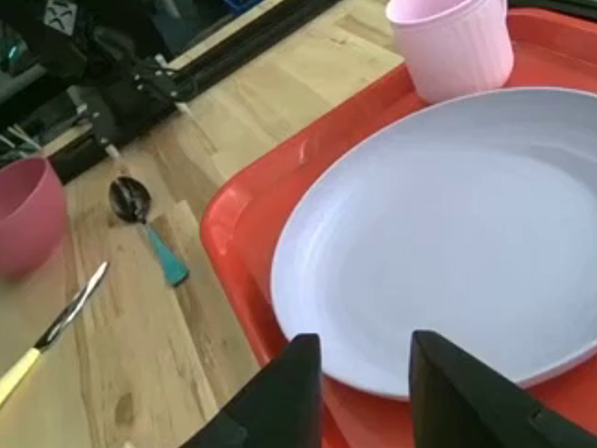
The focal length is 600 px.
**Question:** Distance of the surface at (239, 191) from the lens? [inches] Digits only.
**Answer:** 21.3

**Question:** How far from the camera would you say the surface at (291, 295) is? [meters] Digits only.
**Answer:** 0.391

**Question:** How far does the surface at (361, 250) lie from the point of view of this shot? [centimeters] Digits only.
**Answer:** 42.2

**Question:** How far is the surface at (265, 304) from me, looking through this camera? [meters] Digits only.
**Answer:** 0.431

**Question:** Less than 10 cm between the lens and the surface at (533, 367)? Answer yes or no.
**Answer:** No

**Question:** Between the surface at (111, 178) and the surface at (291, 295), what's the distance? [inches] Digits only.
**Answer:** 16.6

